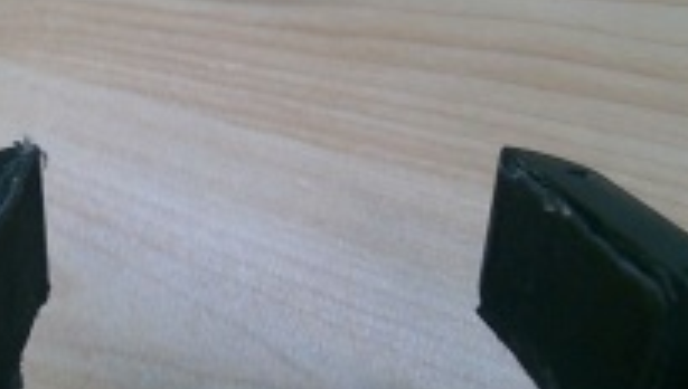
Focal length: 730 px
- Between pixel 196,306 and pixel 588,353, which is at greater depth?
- It would be pixel 196,306.
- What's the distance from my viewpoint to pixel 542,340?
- It's about 93mm away.
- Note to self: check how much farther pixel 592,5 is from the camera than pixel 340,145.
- About 31mm.
